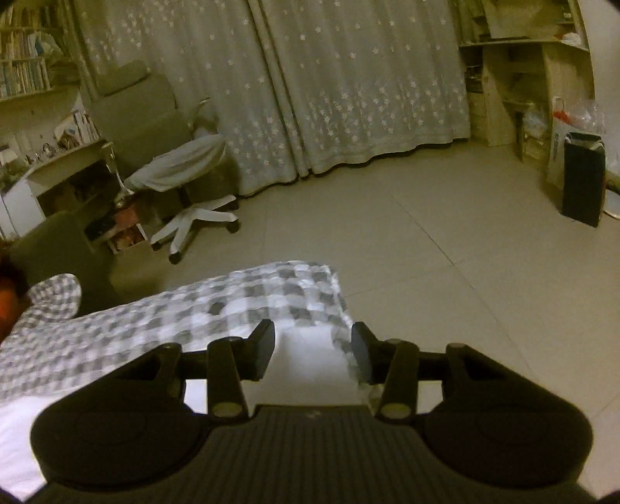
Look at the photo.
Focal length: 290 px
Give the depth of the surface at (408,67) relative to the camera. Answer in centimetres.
About 134.3 cm.
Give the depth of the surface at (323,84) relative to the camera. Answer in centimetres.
About 138.4 cm.
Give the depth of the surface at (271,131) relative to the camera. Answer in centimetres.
About 150.4 cm.
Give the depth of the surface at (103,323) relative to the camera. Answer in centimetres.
About 27.3 cm.
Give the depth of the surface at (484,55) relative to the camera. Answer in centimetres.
About 116.7 cm.
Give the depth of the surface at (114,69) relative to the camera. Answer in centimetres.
About 110.5 cm.
